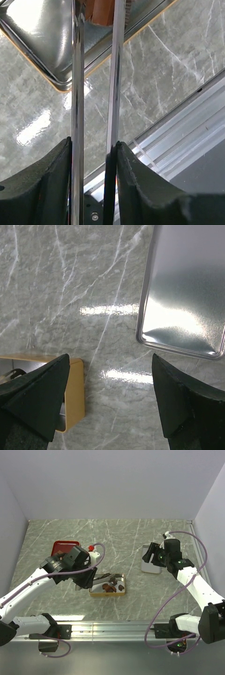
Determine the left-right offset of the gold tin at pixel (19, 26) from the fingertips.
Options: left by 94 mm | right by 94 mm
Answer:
left by 94 mm
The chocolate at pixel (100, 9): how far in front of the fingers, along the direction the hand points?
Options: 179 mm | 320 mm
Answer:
179 mm
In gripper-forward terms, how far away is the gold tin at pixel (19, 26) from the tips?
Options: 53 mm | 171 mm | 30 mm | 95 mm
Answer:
171 mm
